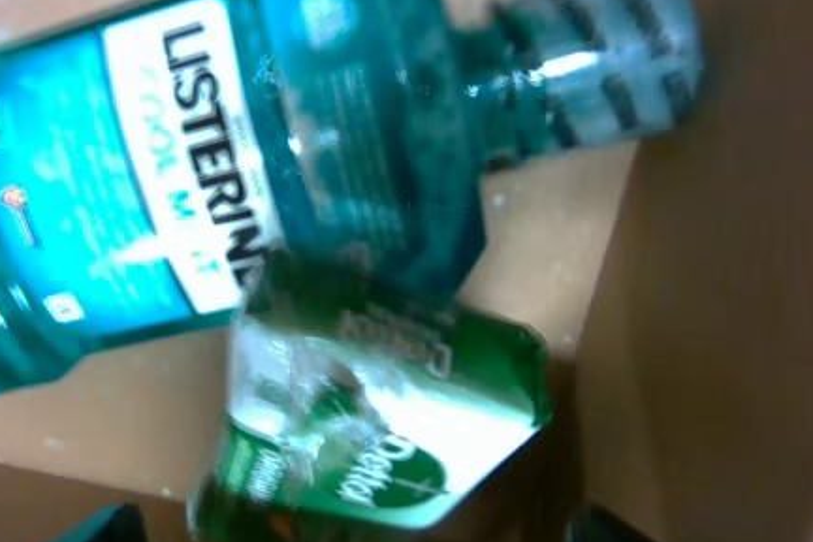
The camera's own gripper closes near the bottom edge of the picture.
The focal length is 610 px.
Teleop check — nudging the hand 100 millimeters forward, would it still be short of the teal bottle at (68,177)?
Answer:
nope
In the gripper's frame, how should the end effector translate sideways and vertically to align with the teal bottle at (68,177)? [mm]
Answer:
53 millimeters left, then 47 millimeters up
